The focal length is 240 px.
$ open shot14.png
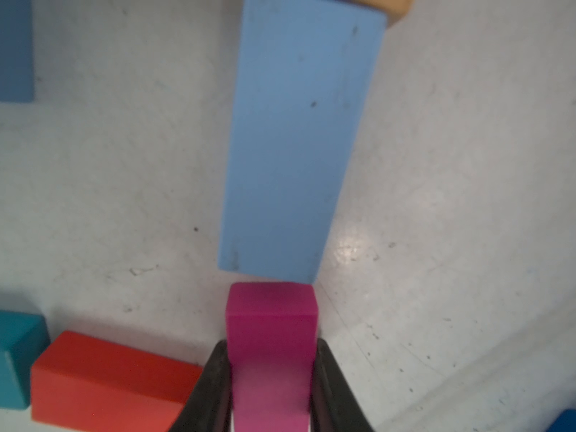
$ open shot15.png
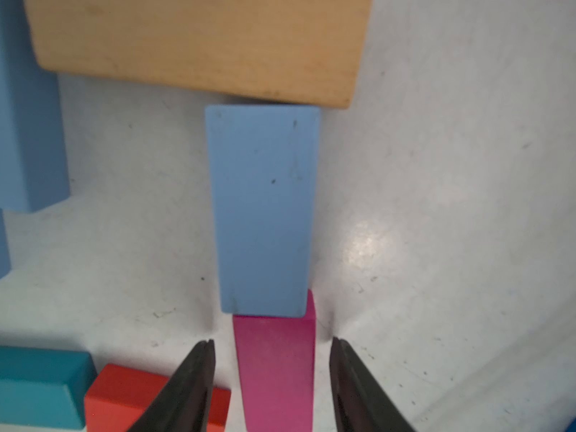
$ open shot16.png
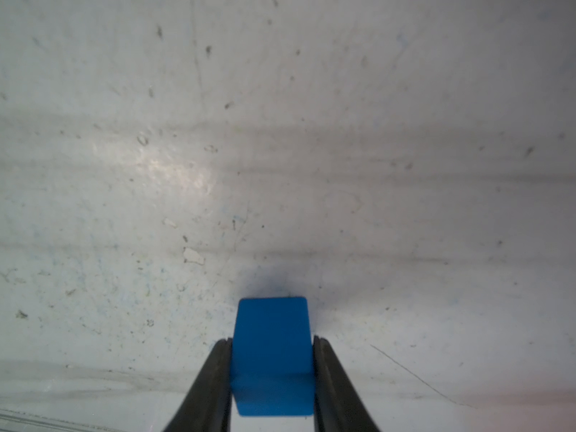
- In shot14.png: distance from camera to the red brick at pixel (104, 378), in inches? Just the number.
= 3.2
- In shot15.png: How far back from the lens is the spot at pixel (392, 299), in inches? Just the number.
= 3.8
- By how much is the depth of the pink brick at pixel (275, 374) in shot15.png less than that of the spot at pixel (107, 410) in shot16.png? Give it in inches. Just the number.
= 2.7
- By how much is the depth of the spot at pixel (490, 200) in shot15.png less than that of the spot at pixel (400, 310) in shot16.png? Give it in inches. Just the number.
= 1.0
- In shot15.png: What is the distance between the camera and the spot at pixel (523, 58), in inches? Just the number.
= 2.7
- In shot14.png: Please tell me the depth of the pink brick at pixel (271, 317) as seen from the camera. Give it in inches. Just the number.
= 2.7
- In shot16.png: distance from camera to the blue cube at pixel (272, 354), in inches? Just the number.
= 3.3
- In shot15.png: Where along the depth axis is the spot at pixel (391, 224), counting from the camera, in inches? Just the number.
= 3.4
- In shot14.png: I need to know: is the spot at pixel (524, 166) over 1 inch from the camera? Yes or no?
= yes
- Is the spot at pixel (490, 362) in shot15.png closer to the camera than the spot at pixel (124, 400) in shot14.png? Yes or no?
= no
